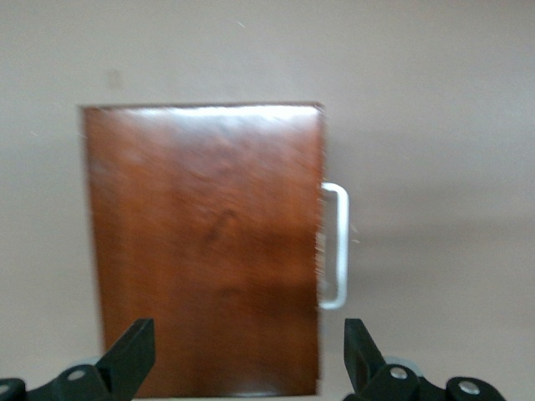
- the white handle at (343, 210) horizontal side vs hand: Right.
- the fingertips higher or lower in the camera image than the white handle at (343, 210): Lower.
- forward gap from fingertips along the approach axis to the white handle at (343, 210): 40 cm.
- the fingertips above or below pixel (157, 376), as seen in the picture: Above.
